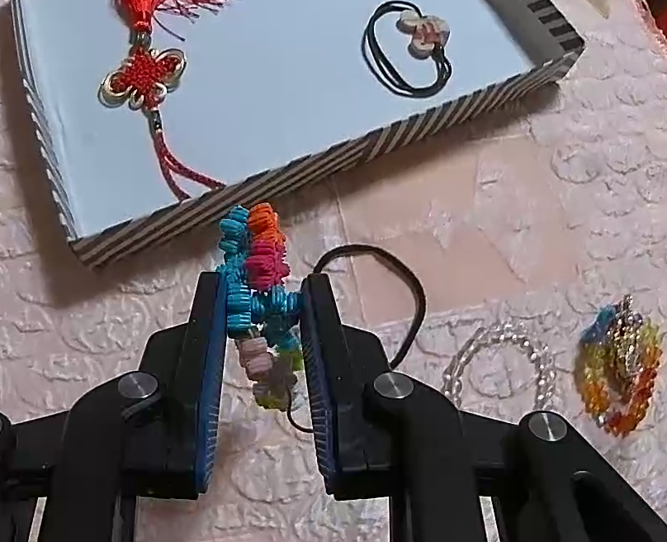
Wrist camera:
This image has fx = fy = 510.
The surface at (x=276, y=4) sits 295 mm from the camera.
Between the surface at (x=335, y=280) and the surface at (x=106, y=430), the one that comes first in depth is the surface at (x=106, y=430).
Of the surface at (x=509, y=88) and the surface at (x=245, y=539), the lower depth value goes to the surface at (x=245, y=539).
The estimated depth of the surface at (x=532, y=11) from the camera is 309 mm.
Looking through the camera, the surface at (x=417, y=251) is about 260 mm away.
